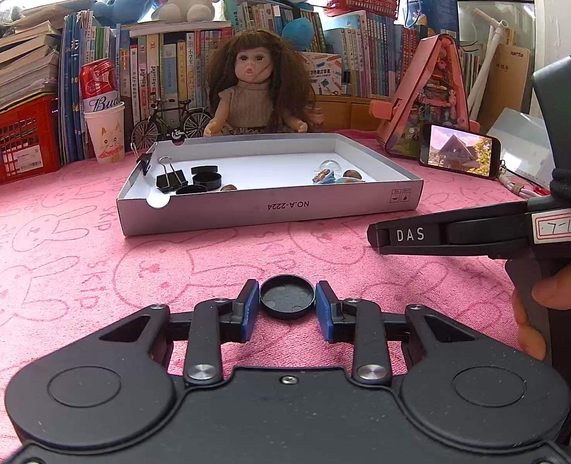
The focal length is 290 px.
Could you estimate how much farther the model bicycle at <171, 123> is from the camera than the point at <331, 294>?
Answer: ~15.2 in
Which of these is closer to the viewer: the paper cup at <103, 129> or the round black cap at <287, 298>?
Answer: the round black cap
i need the depth for the point at <186, 37>
Answer: ~18.0 in
How far is the point at <83, 248> from where the picture was taken?
Answer: ~8.2 in
Is the point at <434, 288> less than 10 in away from where the picture was taken? Answer yes or no.
Answer: yes
What distance separates the point at <240, 26> from the camera?
Answer: ~19.7 in
Find the depth of the point at <429, 138>.
Answer: ~17.7 in
Give me the range from the camera to the point at <476, 86>.
Answer: ~23.3 in
